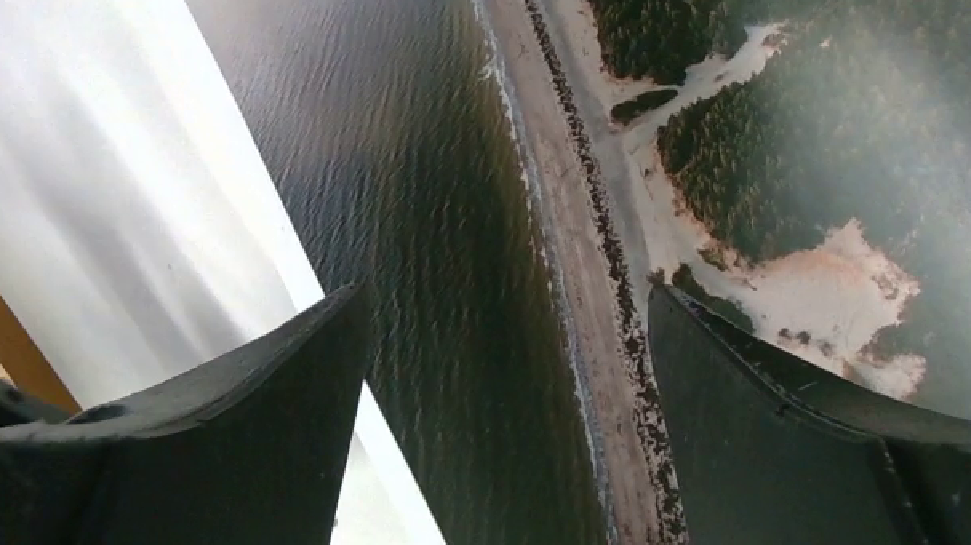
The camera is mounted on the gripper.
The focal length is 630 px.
### Compared with the jaws, is the coastline at (640, 501) on the left or the right?
Right

